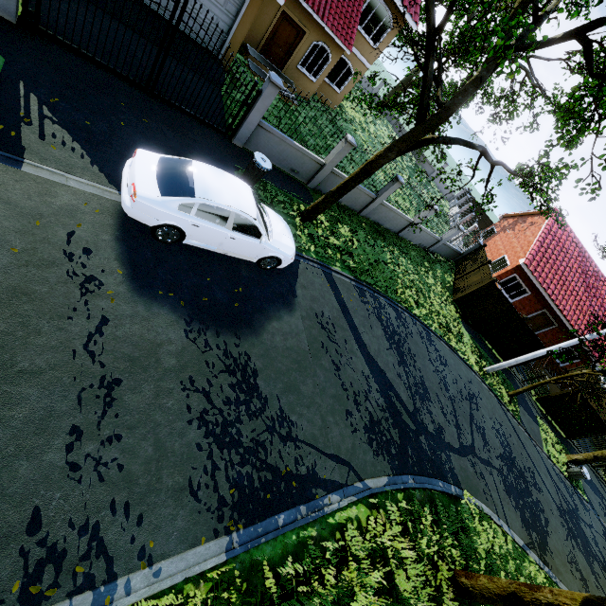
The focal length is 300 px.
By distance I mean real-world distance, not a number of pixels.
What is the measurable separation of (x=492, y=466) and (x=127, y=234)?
14.9m

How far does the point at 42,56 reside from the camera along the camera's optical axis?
694 centimetres

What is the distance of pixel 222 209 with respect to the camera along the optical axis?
278 inches

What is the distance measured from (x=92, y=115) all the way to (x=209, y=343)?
606 cm

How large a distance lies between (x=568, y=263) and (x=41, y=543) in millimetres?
30058

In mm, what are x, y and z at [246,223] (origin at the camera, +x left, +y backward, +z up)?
(1643, -8836, 2306)

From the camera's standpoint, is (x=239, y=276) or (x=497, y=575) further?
(x=497, y=575)

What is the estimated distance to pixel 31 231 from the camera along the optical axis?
5.17 m

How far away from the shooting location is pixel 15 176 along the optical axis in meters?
5.44

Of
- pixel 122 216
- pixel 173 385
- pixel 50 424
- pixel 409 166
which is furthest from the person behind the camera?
pixel 409 166

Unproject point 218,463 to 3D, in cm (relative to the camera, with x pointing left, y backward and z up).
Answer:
(150, -535, -283)

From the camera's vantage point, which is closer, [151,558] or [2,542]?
[2,542]

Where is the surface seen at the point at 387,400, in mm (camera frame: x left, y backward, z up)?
(-2677, -9570, -3065)

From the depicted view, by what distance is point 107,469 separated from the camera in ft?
14.2

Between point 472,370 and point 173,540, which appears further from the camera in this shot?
point 472,370

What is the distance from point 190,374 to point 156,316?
1.31 m

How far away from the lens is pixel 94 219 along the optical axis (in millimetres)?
6020

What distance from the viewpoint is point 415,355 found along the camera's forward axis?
40.2ft

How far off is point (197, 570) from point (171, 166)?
24.4 ft

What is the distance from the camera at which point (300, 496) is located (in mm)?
6102

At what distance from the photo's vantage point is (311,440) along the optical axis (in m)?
6.91

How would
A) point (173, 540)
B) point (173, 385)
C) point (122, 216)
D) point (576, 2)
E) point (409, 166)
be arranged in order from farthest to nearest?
point (409, 166)
point (576, 2)
point (122, 216)
point (173, 385)
point (173, 540)

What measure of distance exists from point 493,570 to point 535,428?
12.0 metres
